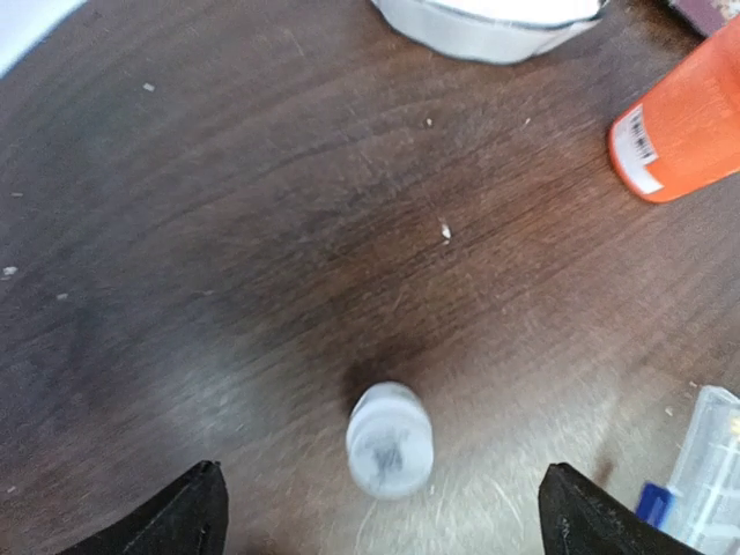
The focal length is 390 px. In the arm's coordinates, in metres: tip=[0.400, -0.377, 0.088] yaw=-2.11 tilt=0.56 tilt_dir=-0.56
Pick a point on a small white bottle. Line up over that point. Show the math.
Small white bottle: pixel (389, 433)
Where the gripper would land: (384, 473)
Error right in the picture ≈ 0.001 m
Error up in the picture ≈ 0.014 m
Picture right, in the arm's axes = (cos(yaw), sin(yaw)) = (cos(-2.11), sin(-2.11)) = (-0.513, -0.858)
Picture up, in the arm's axes = (-sin(yaw), cos(yaw)) = (0.858, -0.513)
Move = error right × picture right + error up × picture up = 0.001 × (-0.513, -0.858) + 0.014 × (0.858, -0.513) = (0.011, -0.008) m
New position = tip + move = (0.400, -0.377) + (0.011, -0.008) = (0.411, -0.385) m
Length of the move = √(0.011² + (-0.008)²) = 0.014 m
Lined up to begin with (within 0.02 m)? 0.014 < 0.02, so yes
